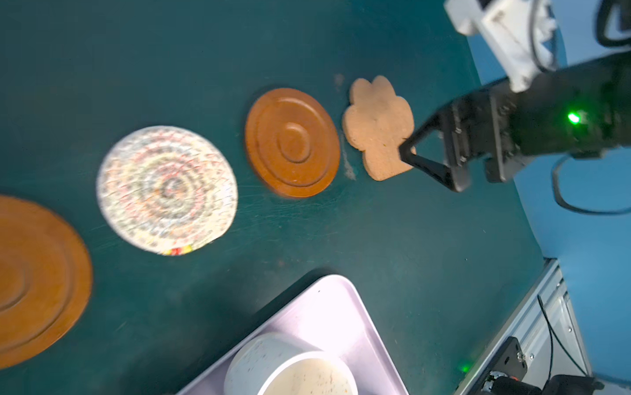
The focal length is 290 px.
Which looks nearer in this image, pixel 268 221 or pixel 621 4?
pixel 621 4

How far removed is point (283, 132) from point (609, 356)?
774 millimetres

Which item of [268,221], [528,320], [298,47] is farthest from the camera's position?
[528,320]

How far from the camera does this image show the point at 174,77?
0.284 metres

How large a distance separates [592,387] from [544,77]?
366 mm

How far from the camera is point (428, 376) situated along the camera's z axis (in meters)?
0.371

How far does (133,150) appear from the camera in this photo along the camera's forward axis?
9.94 inches

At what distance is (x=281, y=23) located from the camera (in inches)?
13.66

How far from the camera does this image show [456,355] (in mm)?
402

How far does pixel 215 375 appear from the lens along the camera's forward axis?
253 millimetres

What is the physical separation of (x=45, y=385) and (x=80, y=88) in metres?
0.208

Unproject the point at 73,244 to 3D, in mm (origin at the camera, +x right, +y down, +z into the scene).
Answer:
(-178, 33, 221)

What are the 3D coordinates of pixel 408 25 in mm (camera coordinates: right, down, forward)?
(134, -225, 450)

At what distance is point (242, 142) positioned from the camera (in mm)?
304

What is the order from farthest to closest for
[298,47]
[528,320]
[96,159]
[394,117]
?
[528,320] → [394,117] → [298,47] → [96,159]

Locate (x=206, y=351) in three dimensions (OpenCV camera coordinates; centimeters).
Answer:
(-9.8, 13.0, 25.6)

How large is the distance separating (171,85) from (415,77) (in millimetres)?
322

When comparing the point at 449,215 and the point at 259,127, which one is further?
the point at 449,215

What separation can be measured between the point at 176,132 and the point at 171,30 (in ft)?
0.294

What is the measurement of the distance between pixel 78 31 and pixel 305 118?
0.644ft

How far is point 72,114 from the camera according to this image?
0.244m

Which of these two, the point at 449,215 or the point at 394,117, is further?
the point at 449,215

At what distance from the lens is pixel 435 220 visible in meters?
0.419
